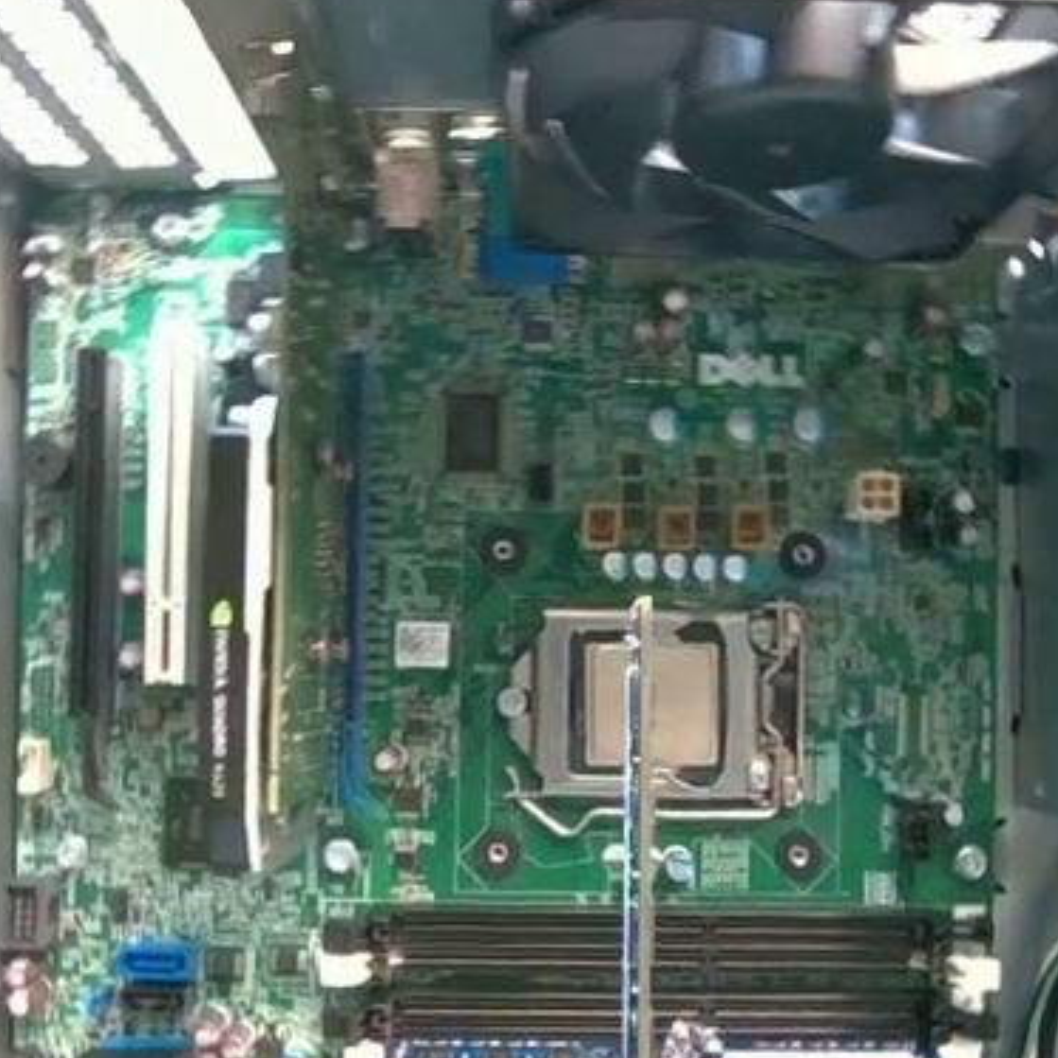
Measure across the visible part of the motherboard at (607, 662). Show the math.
True size ≈ 24.3 cm
Opposite edges: (24, 662), (997, 662)
Apparent size = 997 - 24 = 973 px
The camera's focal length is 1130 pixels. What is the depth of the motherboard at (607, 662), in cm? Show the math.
Distance = focal length × true size / apparent size = 1130 × 24.3 / 973 = 28.2 cm
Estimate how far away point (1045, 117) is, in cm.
18.8
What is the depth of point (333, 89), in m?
0.229
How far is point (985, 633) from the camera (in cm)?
28.4
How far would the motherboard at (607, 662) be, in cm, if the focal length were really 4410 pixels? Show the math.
Distance = focal length × true size / apparent size = 4410 × 24.3 / 973 = 110.1 cm
